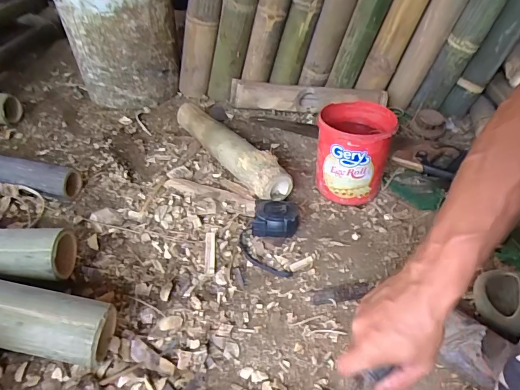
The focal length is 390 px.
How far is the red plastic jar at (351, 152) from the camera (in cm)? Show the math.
Edge pixels: (356, 100), (356, 205)
Physical size ≈ 20.7 cm
Size in the image = 205 - 100 = 105 px
Distance = focal length · physical size / size in the image = 390 · 20.7 / 105 = 76.9 cm
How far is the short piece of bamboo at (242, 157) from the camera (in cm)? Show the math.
Edge pixels: (182, 104), (288, 195)
Physical size ≈ 30.1 cm
Size in the image = √((288 - 182)² + (195 - 104)²) = 140 px
Distance = focal length · physical size / size in the image = 390 · 30.1 / 140 = 83.8 cm
